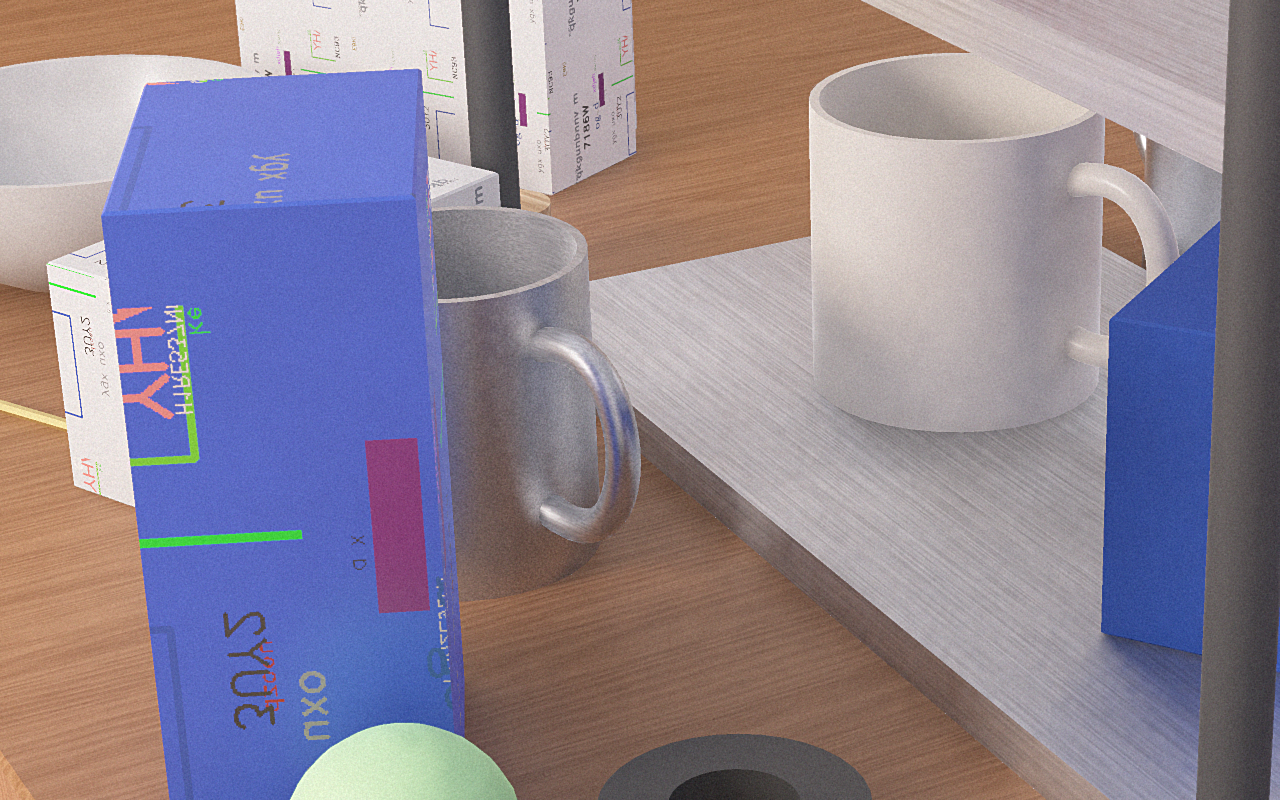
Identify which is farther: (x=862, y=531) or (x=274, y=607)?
(x=862, y=531)

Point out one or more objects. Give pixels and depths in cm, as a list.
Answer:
- mug (961, 244): 89.5 cm

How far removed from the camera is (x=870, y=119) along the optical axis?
964mm

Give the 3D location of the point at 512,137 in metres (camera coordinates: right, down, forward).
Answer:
(-0.043, -0.089, 1.010)

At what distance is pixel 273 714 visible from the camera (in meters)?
0.707

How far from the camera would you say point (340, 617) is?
2.290 feet

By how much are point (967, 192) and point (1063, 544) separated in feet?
0.373

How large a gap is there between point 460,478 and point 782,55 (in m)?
0.540

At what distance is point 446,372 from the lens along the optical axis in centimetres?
83.2

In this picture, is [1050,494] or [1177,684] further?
[1050,494]

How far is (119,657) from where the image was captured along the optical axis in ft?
2.745

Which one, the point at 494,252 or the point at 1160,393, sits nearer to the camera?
the point at 1160,393

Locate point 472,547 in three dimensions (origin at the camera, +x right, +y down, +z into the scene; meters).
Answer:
(-0.048, 0.042, 0.854)

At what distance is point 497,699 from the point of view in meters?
0.806

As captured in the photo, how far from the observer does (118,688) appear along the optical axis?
820 mm

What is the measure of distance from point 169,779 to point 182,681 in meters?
0.027

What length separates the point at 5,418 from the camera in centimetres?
99.6

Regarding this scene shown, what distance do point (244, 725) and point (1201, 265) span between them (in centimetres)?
28.1
